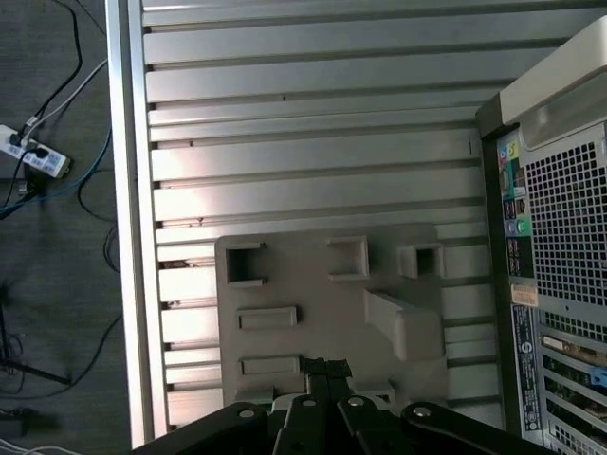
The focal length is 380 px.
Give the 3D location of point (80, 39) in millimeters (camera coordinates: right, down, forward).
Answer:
(-738, -645, 1236)

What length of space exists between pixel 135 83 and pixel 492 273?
398mm

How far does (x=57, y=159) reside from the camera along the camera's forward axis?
3.873 ft

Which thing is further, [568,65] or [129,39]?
[129,39]

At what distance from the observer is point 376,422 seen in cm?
9.9

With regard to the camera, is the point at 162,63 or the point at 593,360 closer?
the point at 593,360

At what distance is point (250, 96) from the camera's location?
1.237 feet

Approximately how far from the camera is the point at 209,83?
376mm

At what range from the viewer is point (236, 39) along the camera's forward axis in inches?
14.88

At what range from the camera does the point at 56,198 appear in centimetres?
119.9

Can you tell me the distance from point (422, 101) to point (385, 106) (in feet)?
0.126

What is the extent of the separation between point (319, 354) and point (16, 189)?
1228 millimetres

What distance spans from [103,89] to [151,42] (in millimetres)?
1025

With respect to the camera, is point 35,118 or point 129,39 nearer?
point 129,39

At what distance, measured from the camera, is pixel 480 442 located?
3.56 inches

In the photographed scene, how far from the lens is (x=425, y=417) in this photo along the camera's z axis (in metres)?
0.103

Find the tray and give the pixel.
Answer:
[322,285]

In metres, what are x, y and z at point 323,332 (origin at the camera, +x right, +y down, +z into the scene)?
(0.021, 0.095, 0.360)

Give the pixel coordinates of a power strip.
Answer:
(33,156)
